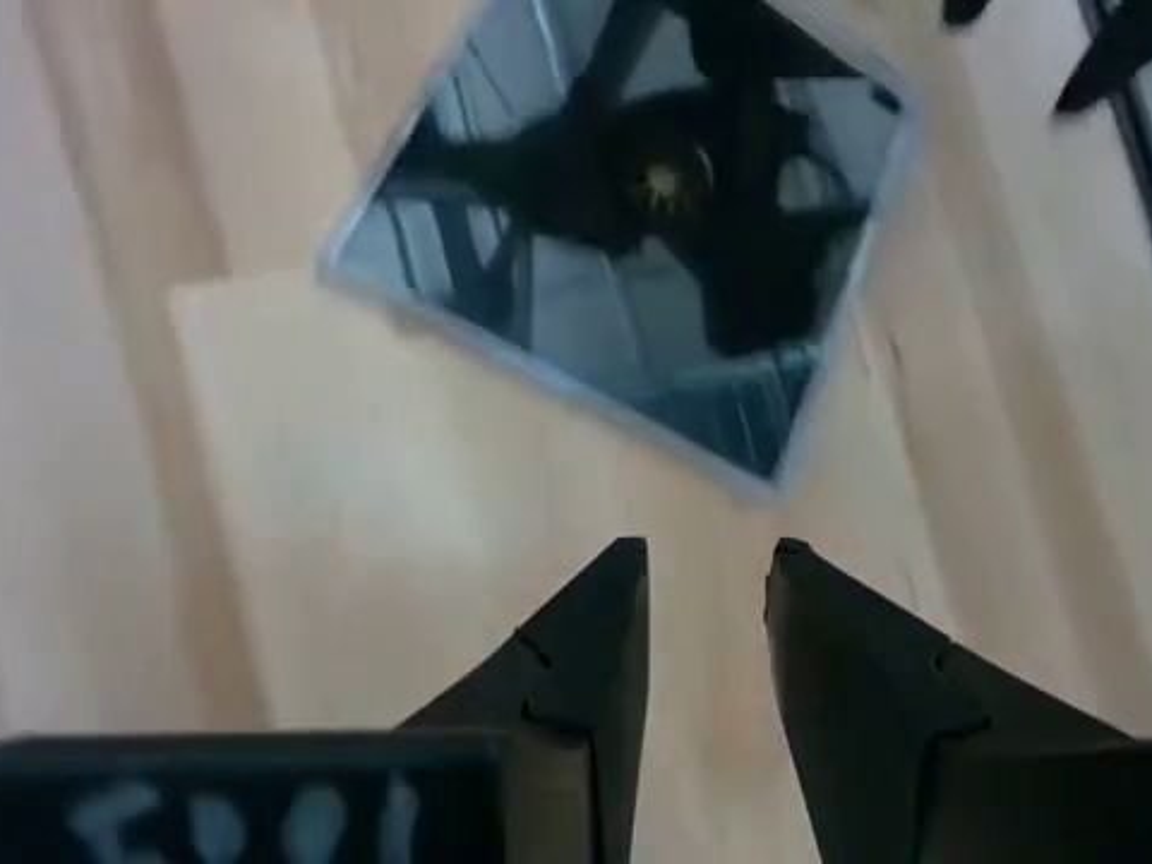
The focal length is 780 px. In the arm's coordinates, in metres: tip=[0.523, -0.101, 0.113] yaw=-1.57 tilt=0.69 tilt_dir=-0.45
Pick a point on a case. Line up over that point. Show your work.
Case: at (634, 222)
Going straight down, the gripper lands at: (557, 609)
Offset right in the picture: about 0.016 m
Offset up in the picture: about 0.107 m
Picture right, in the arm's axes = (cos(yaw), sin(yaw)) = (cos(-1.57), sin(-1.57)) = (0.001, -1.000)
Picture up, in the arm's axes = (-sin(yaw), cos(yaw)) = (1.000, 0.001)
Move = offset right * picture right + offset up * picture up = 0.016 * (0.001, -1.000) + 0.107 * (1.000, 0.001) = (0.107, -0.016) m
Target = tip + move = (0.523, -0.101) + (0.107, -0.016) = (0.630, -0.117) m
Distance to move = sqrt(0.107^2 + (-0.016)^2) = 0.108 m
Lined up to begin with (within 0.02 m)? 0.108 >= 0.02, so no
